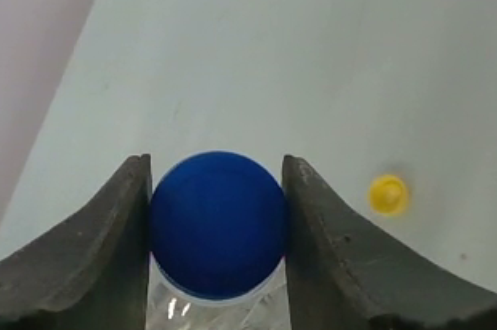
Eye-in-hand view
Copying the photo's arrangement of the yellow cap @ (388,193) and the blue cap @ (218,210) onto a shelf, which side would the blue cap @ (218,210) occupy, left or right?
1. right
2. left

2. left

After trading the spots of the blue cap @ (218,210) and the yellow cap @ (388,193), which way would the yellow cap @ (388,193) have moved in the picture, left or right?
1. left
2. right

1. left

